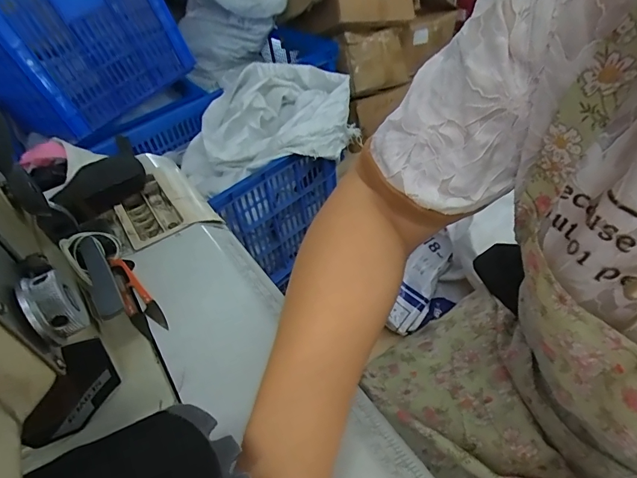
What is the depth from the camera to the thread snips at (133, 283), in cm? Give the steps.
Edges: (120, 258), (162, 327)
Real size parallel to the image plane ≈ 8.0 cm
Size in the image = sqrt((162 - 120)^2 + (327 - 258)^2) = 81 px
Focal length ≈ 400 px
Depth = focal length * real size / size in the image = 400 * 8.0 / 81 = 39.5 cm
